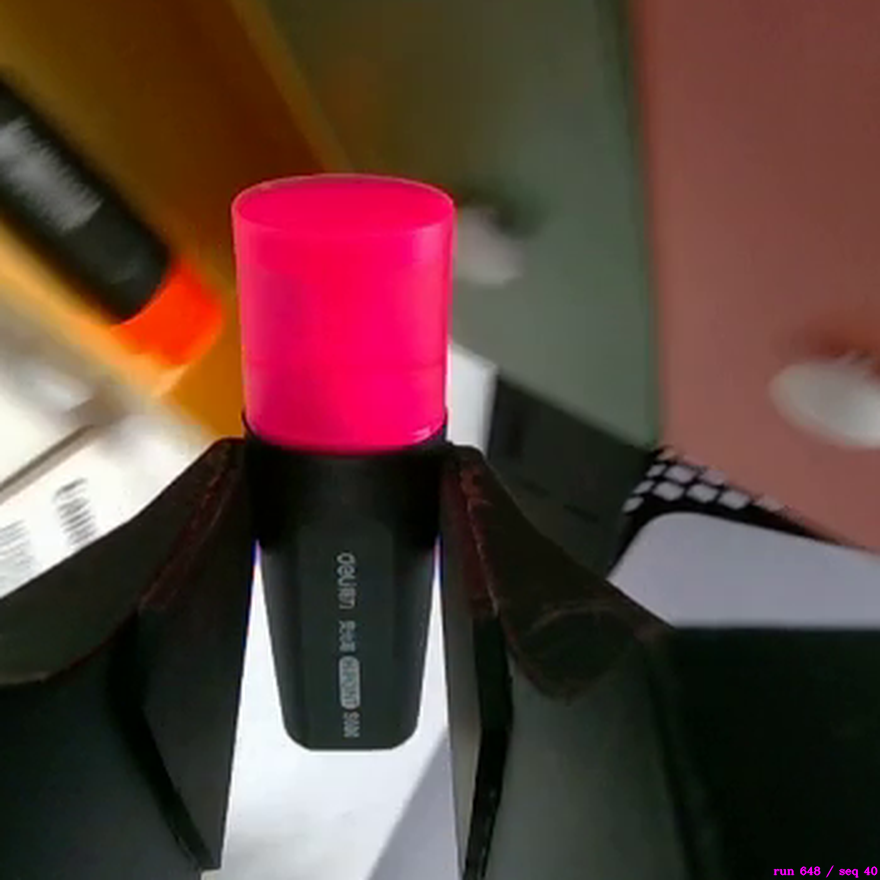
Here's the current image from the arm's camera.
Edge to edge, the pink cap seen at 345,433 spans 1.0 inches.
